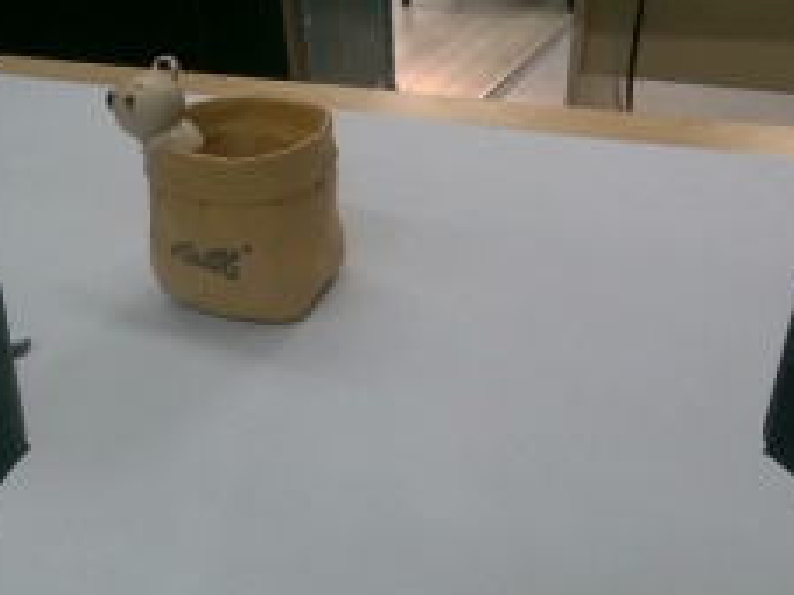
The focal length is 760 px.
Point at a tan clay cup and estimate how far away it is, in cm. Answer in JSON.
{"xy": [246, 229], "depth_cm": 29.7}
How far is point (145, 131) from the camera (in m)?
0.290
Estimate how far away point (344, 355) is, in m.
0.301
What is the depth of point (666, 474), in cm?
23.5
